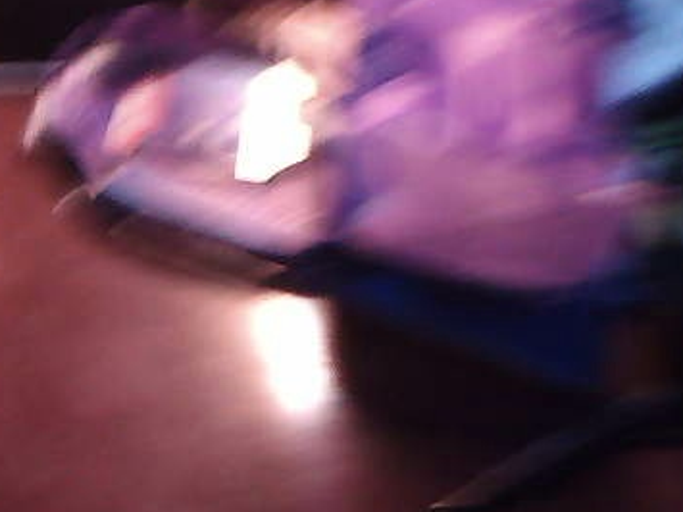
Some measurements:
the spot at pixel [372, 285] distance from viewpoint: 349 millimeters
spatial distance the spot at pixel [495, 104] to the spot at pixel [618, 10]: 191 millimeters
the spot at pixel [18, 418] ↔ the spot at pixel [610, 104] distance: 241 millimeters
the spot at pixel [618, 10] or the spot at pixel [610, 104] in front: the spot at pixel [610, 104]
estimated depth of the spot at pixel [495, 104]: 292 millimeters
